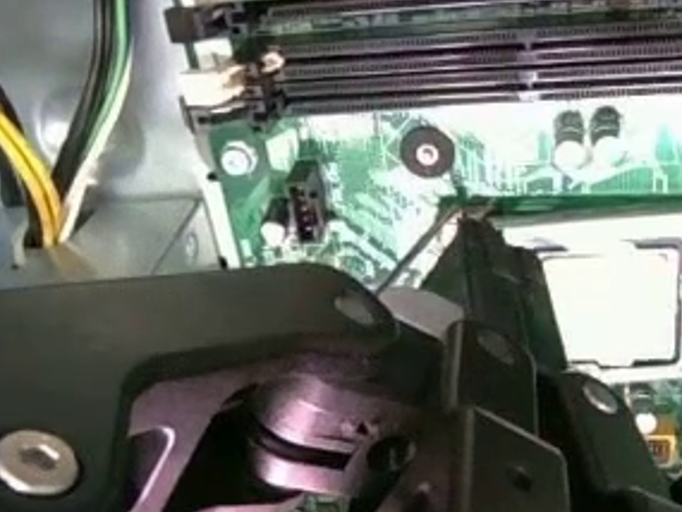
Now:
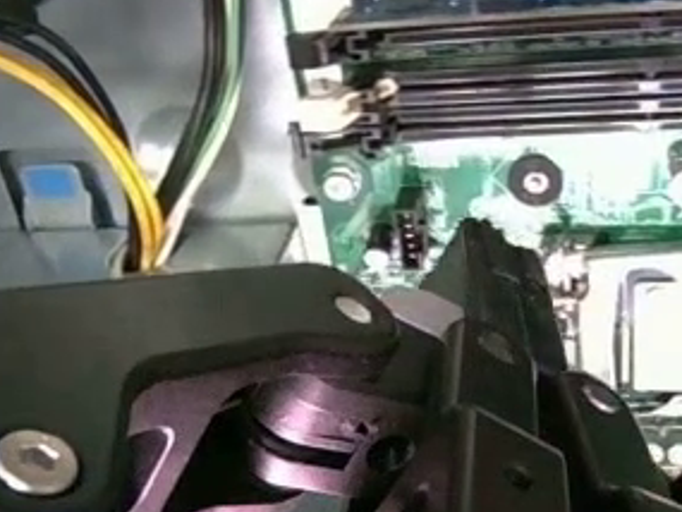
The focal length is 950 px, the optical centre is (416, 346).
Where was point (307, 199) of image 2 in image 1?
[210, 175]
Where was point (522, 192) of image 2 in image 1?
[415, 164]
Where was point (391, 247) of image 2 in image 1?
[287, 220]
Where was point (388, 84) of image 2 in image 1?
[274, 58]
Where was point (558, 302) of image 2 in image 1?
hidden
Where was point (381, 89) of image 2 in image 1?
[267, 63]
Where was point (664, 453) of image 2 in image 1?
hidden
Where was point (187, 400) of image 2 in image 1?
on the gripper
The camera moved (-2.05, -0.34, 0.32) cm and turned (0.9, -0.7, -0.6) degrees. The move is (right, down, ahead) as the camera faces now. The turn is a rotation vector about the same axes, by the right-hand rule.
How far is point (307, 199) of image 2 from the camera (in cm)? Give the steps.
Match in image 1: (210, 175)
Lens distortion: small
Corrected for the turn = (210, 175) rotated by (-0.9, 0.7, 0.6) degrees = (224, 189)
Parallax in x = 224 - 307 = -83 px
Pixels from centre = 224 - 416 = -192 px
Depth = (focal length · move right - pixels from centre · move ahead) / parallax = (950 · (-2.05) - (-192) · 0.32) / (-83) = (-1947.5 - (-61.44)) / (-83) = -1886.06 / (-83) = 22.7 cm
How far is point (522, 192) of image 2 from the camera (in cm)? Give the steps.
Match in image 1: (415, 164)
Lens distortion: small
Corrected for the turn = (415, 164) rotated by (-0.9, 0.7, 0.6) degrees = (428, 179)
Parallax in x = 428 - 522 = -94 px
Pixels from centre = 428 - 416 = 12 px
Depth = (focal length · move right - pixels from centre · move ahead) / parallax = (950 · (-2.05) - 12 · 0.32) / (-94) = (-1947.5 - 3.84) / (-94) = -1951.34 / (-94) = 20.8 cm
